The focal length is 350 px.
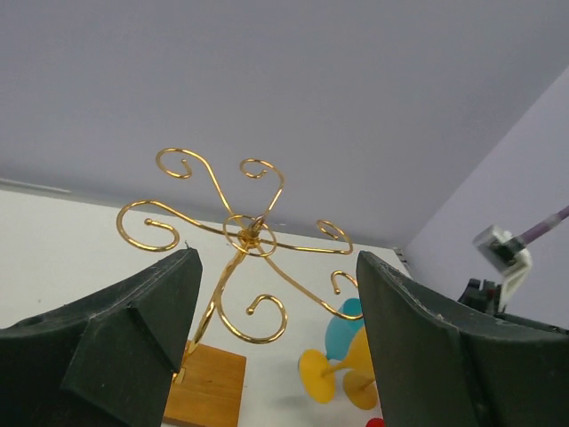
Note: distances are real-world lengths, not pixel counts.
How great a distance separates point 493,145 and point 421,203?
0.808 feet

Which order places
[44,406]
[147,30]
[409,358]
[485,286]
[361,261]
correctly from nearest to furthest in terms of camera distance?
[44,406], [409,358], [361,261], [485,286], [147,30]

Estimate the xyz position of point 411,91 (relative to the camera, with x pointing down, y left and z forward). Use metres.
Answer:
(-0.278, -0.271, 0.765)

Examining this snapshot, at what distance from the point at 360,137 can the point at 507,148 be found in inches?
17.25

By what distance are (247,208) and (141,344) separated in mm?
798

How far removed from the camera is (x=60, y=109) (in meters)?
0.611

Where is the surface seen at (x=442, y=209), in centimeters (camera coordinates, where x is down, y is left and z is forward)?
(-2.3, -48.1, 108.3)

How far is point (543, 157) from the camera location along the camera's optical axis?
2.789 feet

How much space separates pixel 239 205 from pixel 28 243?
1.428 feet

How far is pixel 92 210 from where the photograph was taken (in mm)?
703

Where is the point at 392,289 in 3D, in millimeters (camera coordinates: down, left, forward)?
(20, -29, 97)

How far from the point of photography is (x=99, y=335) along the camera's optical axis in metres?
0.072

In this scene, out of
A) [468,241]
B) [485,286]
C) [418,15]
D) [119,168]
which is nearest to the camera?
[485,286]

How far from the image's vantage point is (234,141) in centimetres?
74.4

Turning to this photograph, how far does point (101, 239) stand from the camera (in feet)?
2.158

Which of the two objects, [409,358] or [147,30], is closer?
[409,358]

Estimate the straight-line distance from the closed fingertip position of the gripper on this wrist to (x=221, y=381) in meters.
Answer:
0.462

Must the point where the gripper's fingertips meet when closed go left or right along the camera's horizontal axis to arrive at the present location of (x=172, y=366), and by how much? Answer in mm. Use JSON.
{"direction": "left", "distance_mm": 34}

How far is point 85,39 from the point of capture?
54.7 cm

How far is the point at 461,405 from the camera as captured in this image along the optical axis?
0.203 feet

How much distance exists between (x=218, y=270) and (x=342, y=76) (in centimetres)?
47.2

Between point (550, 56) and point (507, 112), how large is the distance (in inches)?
5.60

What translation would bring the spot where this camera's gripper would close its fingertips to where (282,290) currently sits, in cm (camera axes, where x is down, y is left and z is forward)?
(14.5, 0.9, 61.6)

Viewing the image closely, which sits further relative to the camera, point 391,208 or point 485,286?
point 391,208

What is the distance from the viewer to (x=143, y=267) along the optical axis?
25.73 inches

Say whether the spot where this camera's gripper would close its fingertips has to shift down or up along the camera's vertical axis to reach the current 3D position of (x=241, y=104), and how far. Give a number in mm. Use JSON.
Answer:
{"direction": "up", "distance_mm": 238}

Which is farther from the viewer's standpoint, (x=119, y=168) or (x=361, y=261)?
(x=119, y=168)
